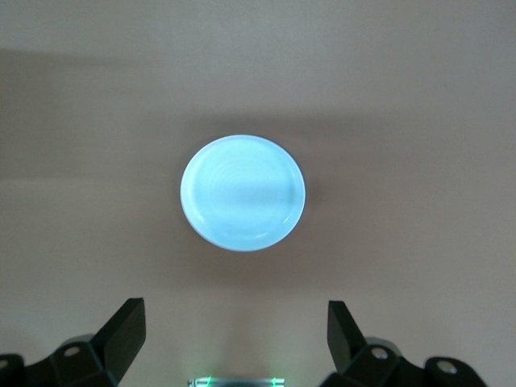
Does the light-blue plate surpass 0.11m in width? Yes or no?
=> Yes.
How far away does the light-blue plate sit from the point where this was shot? Answer in m. A rough figure will do.
=> 0.48m.
